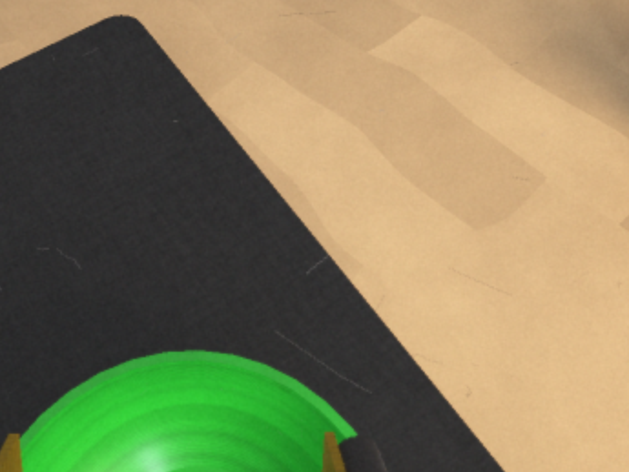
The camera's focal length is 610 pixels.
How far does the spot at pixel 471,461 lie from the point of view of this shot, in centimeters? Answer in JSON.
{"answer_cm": 21.3}

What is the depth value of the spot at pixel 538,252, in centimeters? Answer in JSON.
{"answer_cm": 25.2}

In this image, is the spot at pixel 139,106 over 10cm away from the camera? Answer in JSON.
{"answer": true}

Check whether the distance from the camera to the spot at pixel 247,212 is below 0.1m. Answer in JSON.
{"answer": false}

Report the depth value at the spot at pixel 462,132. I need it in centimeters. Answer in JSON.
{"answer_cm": 27.9}

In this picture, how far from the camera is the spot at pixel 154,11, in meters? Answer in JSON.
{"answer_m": 0.310}

